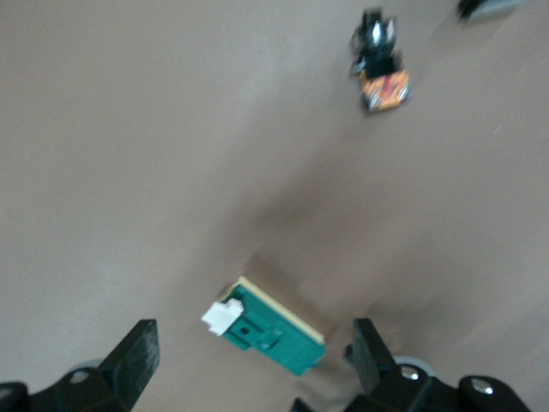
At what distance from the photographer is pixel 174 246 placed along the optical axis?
352 mm

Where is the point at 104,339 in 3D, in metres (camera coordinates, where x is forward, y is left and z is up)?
(0.389, 0.199, -0.157)

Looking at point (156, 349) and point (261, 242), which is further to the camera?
point (261, 242)

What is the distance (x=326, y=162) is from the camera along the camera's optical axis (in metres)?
0.320

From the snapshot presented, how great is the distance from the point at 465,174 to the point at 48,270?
44.7cm

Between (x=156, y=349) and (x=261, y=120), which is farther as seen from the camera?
(x=261, y=120)

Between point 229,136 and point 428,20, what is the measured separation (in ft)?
0.657

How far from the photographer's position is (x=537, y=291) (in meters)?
0.349

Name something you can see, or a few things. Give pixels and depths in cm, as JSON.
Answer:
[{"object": "load switch", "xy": [267, 327], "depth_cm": 32.3}]

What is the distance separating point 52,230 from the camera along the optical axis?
0.352 metres

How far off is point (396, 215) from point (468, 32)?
0.563ft

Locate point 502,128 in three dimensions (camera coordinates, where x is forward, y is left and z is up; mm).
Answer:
(304, -211, 72)

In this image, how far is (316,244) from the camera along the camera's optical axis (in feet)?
1.130

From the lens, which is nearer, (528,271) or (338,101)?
(338,101)

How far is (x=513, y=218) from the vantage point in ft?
1.075

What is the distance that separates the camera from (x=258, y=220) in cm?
33.9

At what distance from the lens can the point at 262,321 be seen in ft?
1.059

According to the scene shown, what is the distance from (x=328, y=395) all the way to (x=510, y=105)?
36.7 centimetres
